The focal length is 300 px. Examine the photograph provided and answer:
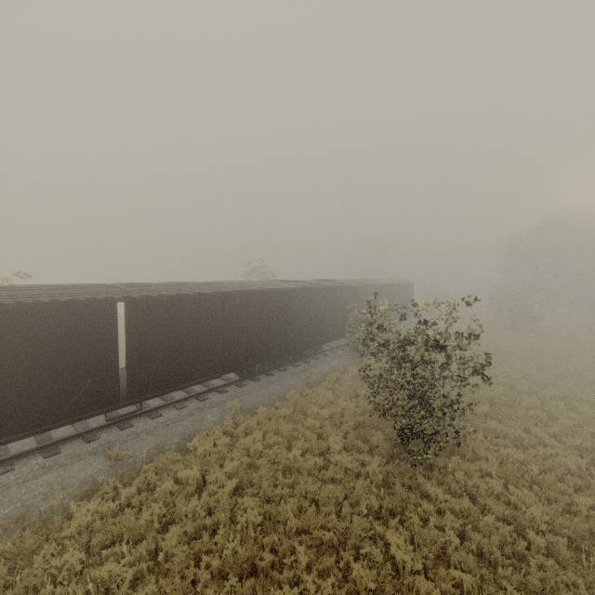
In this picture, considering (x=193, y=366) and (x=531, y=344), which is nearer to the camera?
(x=193, y=366)

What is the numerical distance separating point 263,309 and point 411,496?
917 cm

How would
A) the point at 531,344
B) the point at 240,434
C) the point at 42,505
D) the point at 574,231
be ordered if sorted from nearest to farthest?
the point at 42,505
the point at 240,434
the point at 531,344
the point at 574,231

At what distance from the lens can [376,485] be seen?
8.99 meters

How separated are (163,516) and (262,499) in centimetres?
261

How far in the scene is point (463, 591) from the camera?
20.1 ft

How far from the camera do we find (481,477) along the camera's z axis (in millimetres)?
9211

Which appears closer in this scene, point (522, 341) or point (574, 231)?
point (522, 341)

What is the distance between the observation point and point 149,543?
21.9 feet

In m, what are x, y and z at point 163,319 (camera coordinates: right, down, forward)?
(-4.77, 0.78, 10.55)

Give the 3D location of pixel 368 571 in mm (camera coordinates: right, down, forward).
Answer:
(1452, 5590, 6074)

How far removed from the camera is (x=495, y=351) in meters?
22.4

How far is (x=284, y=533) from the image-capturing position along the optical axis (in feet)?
24.4

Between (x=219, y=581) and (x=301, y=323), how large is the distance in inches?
454

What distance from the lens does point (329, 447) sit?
10.7 metres

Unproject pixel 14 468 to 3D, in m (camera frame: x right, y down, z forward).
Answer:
(-7.89, 4.76, 8.30)

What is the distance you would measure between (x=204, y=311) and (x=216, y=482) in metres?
5.89

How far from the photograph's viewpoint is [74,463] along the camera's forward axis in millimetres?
8883

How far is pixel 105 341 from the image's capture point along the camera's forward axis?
9227 mm

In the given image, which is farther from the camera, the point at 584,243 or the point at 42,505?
the point at 584,243

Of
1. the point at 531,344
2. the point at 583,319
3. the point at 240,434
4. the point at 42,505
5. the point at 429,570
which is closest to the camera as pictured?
the point at 429,570
